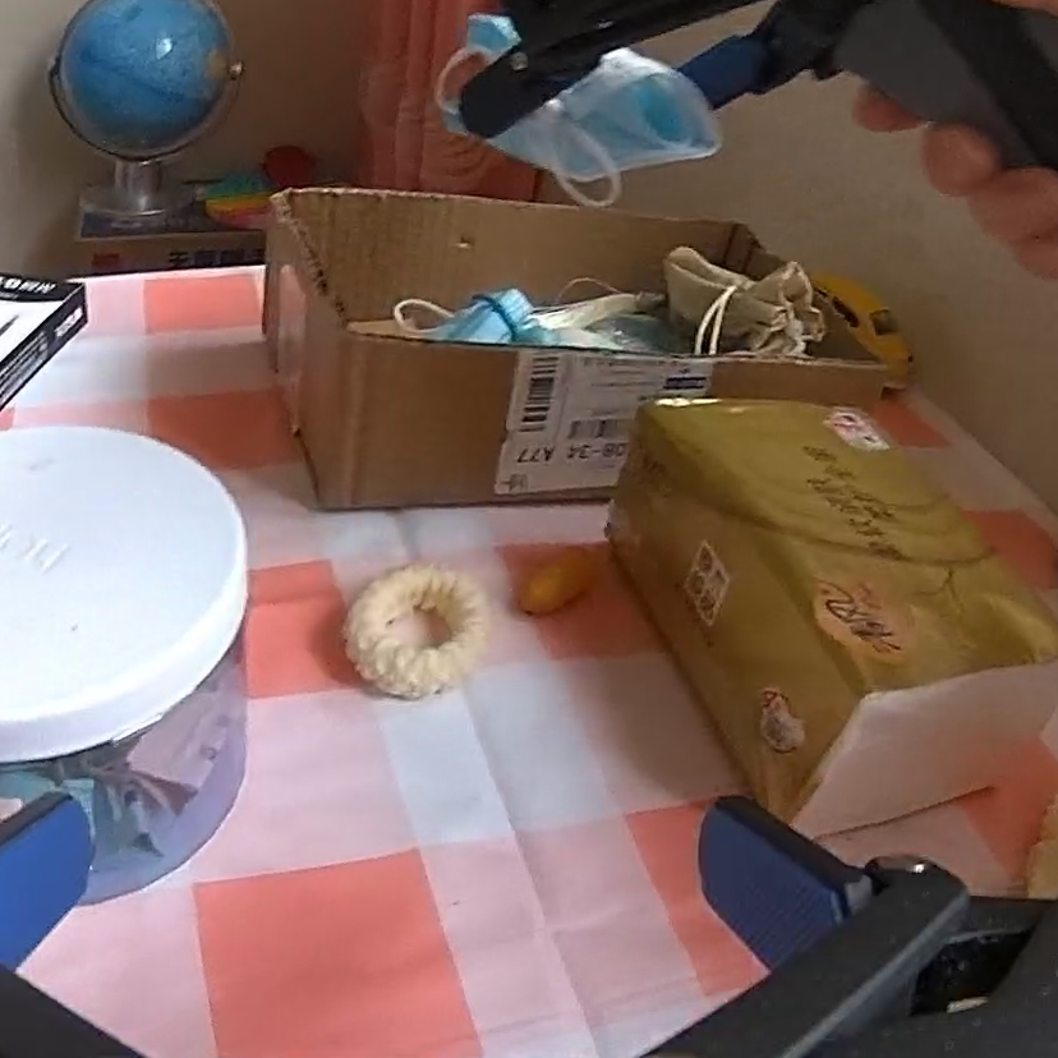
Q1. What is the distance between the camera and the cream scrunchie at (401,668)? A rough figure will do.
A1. around 0.26 meters

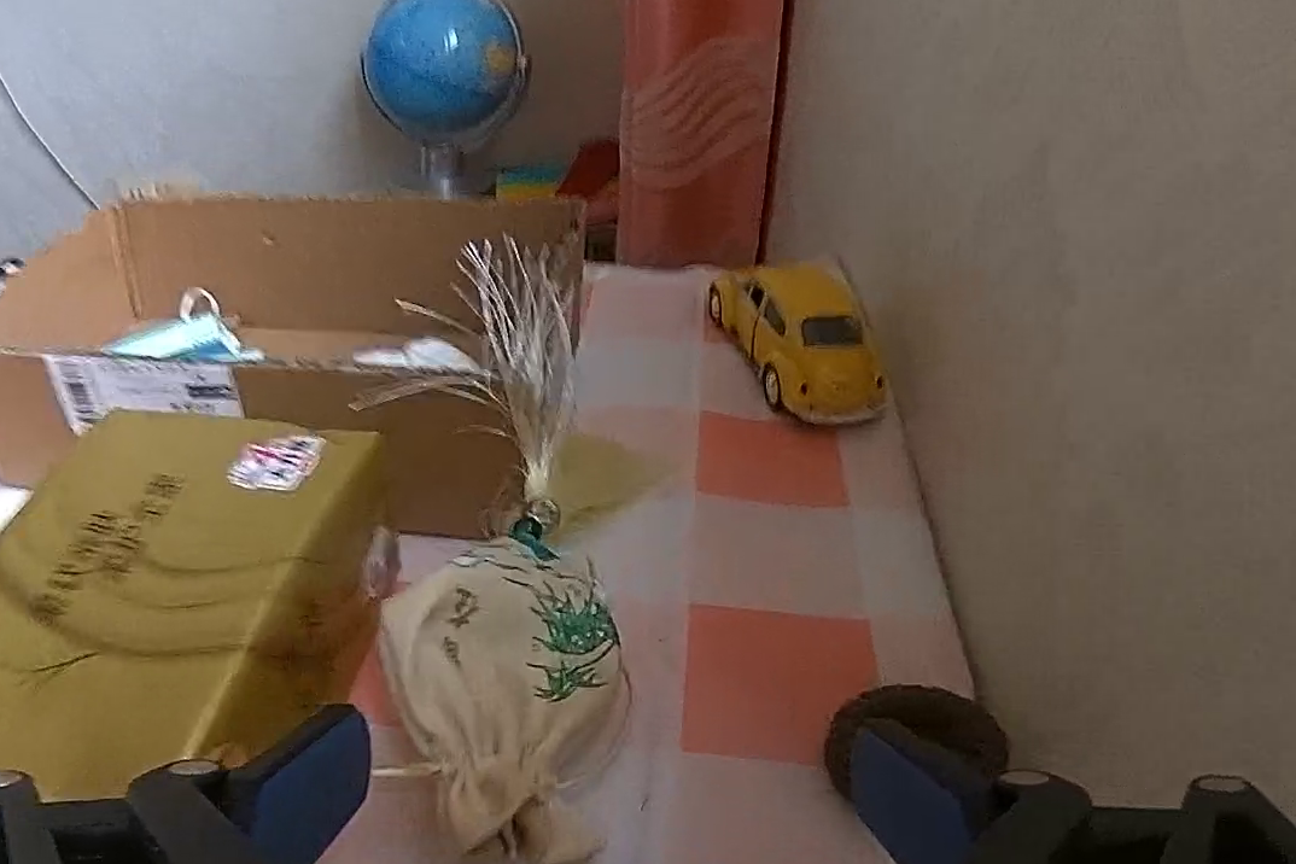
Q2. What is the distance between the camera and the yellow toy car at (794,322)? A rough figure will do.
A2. around 0.35 meters

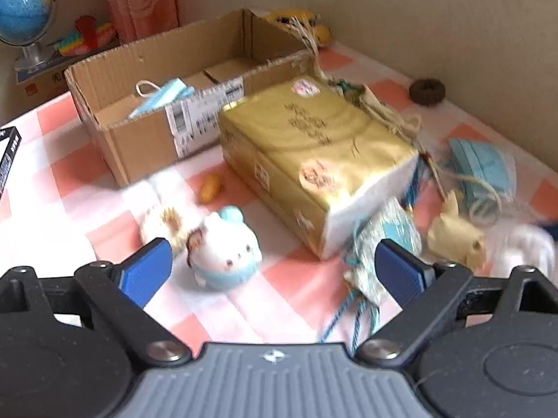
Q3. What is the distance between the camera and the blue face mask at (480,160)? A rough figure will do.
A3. around 0.28 meters

